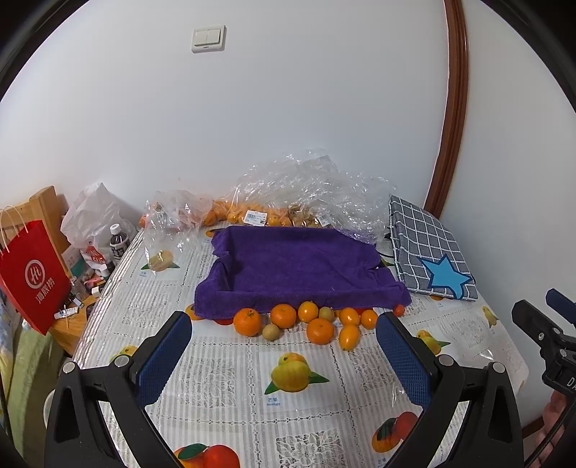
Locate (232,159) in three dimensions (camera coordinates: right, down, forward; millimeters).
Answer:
(-149, -257, 579)

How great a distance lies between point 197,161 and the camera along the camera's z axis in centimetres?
56.8

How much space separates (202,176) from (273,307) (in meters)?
0.453

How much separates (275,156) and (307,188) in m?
0.133

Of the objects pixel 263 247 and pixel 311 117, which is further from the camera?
pixel 311 117

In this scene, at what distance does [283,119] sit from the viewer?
532 millimetres

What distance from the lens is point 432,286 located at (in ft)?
1.308

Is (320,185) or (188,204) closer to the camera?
(188,204)

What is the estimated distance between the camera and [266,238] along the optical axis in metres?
0.503

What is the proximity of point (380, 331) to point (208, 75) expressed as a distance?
0.657 metres

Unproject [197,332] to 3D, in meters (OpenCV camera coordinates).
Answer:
(-0.134, 0.127, 0.302)

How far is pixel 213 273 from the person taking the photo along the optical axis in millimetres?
368

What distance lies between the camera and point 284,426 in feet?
0.669

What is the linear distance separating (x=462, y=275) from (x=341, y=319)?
37.7cm

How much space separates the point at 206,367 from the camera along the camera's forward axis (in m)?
0.258

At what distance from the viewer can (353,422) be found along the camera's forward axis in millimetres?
207

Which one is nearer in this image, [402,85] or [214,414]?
[214,414]

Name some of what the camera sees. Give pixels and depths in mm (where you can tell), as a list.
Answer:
- red paper bag (32, 277)
- purple towel (295, 266): 452 mm
- loose fruit (317, 322): 312 mm
- fruit-print tablecloth (223, 360): 273 mm
